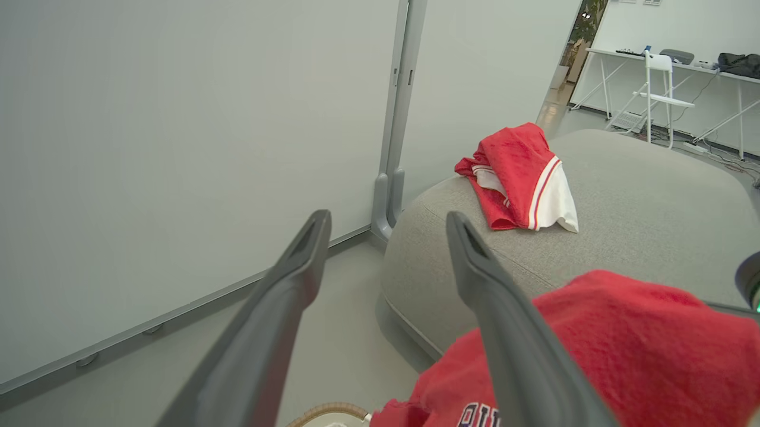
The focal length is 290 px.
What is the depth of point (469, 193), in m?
0.496
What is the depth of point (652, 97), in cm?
247.0
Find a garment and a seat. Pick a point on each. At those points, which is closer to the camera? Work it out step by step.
Garment: pixel (523, 178), depth ≈ 43.8 cm
Seat: pixel (640, 195), depth ≈ 52.3 cm
Depths: 43.8 < 52.3
Closer: garment
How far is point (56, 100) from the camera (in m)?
0.313
